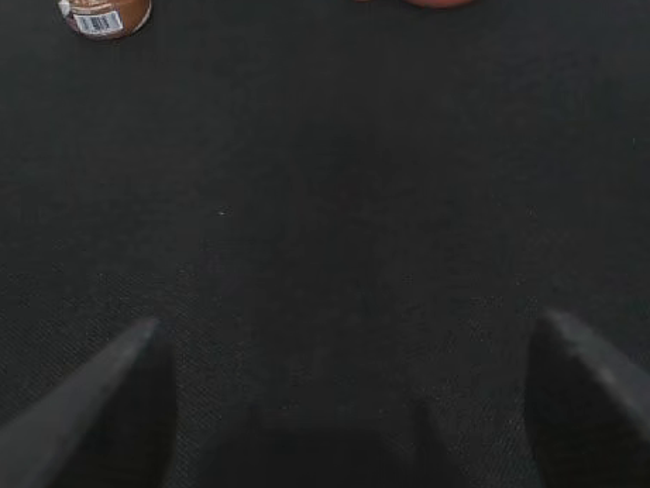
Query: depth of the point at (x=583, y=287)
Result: 28.6 cm.
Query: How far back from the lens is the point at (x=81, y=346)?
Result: 28.7 cm.
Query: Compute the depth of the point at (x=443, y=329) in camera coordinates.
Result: 27.9 cm.
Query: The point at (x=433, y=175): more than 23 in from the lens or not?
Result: No.
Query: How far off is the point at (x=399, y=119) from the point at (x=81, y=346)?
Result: 18.5 cm.
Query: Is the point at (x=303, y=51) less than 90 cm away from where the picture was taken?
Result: Yes.
